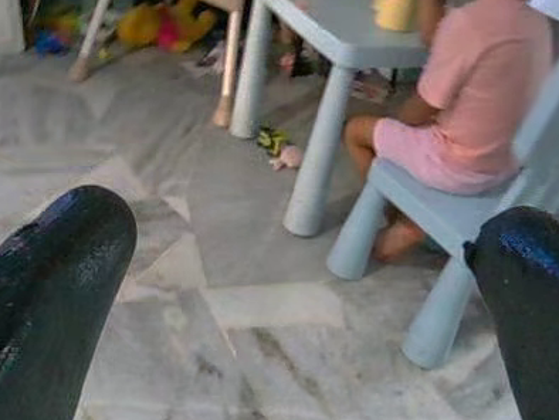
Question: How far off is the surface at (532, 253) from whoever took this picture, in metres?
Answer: approx. 0.090 m

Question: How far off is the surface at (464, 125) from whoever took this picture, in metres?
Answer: approx. 0.975 m

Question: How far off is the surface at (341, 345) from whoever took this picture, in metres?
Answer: approx. 1.096 m

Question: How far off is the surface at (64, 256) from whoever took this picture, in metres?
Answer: approx. 0.078 m

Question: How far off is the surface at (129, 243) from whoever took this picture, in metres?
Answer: approx. 0.112 m

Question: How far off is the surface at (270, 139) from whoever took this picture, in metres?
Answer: approx. 1.581 m

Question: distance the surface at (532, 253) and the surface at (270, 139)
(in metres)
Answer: approx. 1.505 m

